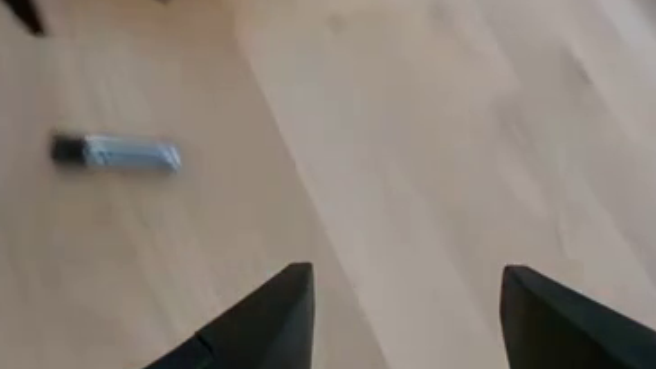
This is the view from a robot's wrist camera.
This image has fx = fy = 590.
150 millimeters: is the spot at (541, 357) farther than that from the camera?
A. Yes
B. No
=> B
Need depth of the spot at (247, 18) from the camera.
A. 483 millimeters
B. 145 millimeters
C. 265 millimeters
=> C
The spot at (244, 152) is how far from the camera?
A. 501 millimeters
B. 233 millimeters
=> B
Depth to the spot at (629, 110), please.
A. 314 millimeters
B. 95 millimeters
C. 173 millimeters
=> A
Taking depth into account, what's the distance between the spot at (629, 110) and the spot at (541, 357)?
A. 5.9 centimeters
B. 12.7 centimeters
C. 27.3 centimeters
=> C
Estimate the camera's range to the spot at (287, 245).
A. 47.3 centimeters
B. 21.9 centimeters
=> B
